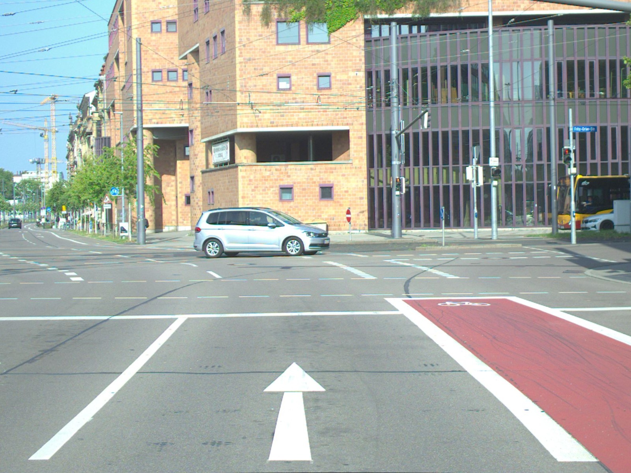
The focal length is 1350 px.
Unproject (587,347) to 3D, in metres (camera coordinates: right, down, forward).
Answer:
(2.90, 1.17, 14.36)

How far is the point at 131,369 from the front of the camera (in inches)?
495

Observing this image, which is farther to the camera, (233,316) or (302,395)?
(233,316)

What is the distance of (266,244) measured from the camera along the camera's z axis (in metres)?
43.9

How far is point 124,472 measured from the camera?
7.79m

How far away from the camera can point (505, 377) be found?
11.9 m

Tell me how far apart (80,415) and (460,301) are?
12.2 meters

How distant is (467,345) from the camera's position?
14.7 metres

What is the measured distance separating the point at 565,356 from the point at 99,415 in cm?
545

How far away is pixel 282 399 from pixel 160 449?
2.27m

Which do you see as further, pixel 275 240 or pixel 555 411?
pixel 275 240

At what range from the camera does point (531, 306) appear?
20.2 metres

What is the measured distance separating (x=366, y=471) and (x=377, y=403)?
8.52 ft

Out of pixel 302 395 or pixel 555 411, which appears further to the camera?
pixel 302 395

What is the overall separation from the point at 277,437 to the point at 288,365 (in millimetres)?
3985

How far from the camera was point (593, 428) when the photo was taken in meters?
9.26

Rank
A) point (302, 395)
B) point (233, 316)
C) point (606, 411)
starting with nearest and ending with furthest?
point (606, 411) → point (302, 395) → point (233, 316)

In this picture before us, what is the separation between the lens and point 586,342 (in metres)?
14.9

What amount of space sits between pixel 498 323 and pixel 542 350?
10.4 ft

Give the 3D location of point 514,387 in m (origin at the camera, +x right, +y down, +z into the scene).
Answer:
(1.67, 1.26, 11.33)

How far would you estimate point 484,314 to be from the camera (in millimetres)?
18600

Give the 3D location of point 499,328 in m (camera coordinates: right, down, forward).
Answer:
(2.26, 1.12, 16.61)

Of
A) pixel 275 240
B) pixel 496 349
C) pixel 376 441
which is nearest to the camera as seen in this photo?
pixel 376 441
